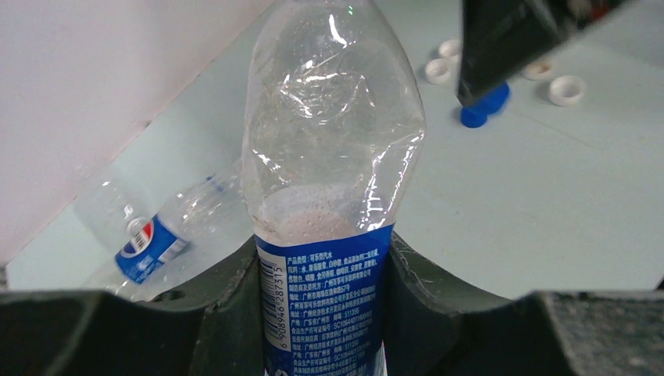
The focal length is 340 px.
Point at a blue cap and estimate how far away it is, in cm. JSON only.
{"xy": [474, 119], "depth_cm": 38.0}
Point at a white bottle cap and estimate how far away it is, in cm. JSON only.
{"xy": [565, 88], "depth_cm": 36.0}
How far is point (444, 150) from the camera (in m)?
0.39
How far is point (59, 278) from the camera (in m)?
0.53
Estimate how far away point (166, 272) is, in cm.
42.2
